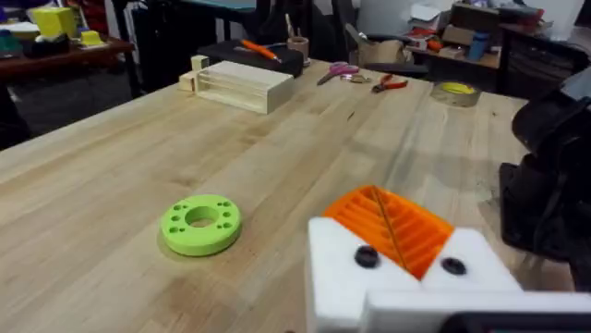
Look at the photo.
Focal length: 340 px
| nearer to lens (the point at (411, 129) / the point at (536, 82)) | the point at (411, 129) |
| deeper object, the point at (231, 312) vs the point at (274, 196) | the point at (274, 196) |
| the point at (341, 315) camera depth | 0.09 m |
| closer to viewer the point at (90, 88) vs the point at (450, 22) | the point at (450, 22) |
